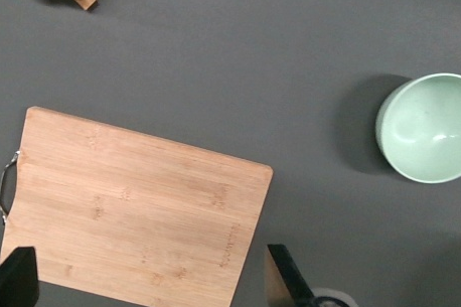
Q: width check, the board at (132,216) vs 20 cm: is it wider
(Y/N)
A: Y
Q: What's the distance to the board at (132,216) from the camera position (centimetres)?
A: 52.8
